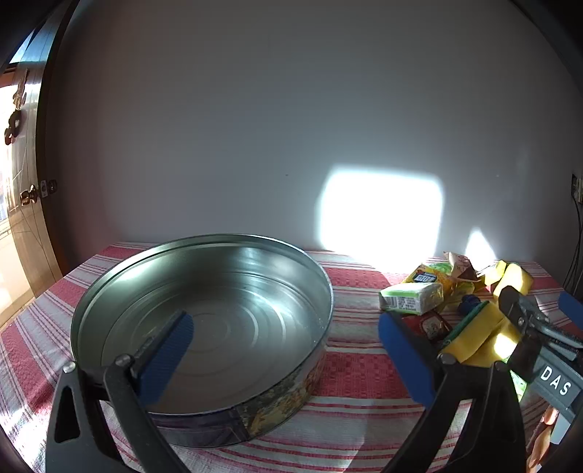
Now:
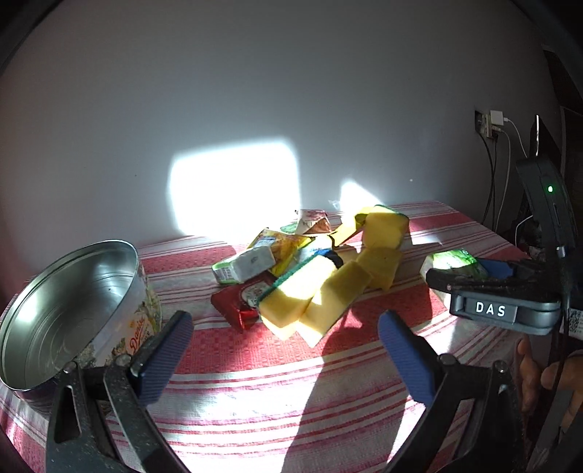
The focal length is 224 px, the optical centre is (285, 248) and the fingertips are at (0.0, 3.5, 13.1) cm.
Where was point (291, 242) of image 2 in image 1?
[451, 284]
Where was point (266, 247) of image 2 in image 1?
[438, 286]
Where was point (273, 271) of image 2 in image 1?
[438, 308]
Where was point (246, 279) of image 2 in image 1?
[423, 313]
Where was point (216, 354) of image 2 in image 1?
[392, 380]
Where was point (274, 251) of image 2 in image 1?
[442, 291]
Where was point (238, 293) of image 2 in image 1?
[419, 325]
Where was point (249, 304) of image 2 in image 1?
[428, 337]
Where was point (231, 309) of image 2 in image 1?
[423, 340]
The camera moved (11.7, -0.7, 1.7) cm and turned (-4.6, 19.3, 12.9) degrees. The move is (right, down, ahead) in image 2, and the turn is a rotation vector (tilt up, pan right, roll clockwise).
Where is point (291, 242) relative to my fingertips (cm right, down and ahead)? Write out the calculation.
In image 1: (451, 284)
Lens distortion: too large to triangulate
Estimated depth ~ 25.9 cm
Right of the camera = (x - centre x) * depth / focal length = (291 - 285) * 25.9 / 224 = 0.7 cm
Down from the camera = (y - centre y) * depth / focal length = (242 - 248) * 25.9 / 224 = -0.7 cm
From the fingertips = (right, down, depth) - fingertips = (0.7, -0.7, 25.9) - (0.0, 3.5, 13.1) = (0.7, -4.2, 12.8) cm
Would the fingertips close on that exact spot? no
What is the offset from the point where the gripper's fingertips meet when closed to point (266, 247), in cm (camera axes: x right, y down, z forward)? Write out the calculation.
In image 1: (438, 286)
Lens distortion: too large to triangulate
Estimated depth ~ 23.3 cm
Right of the camera = (x - centre x) * depth / focal length = (266 - 285) * 23.3 / 224 = -2.0 cm
Down from the camera = (y - centre y) * depth / focal length = (247 - 248) * 23.3 / 224 = -0.1 cm
From the fingertips = (right, down, depth) - fingertips = (-2.0, -0.1, 23.3) - (0.0, 3.5, 13.1) = (-2.0, -3.6, 10.2) cm
Would the fingertips close on that exact spot? no
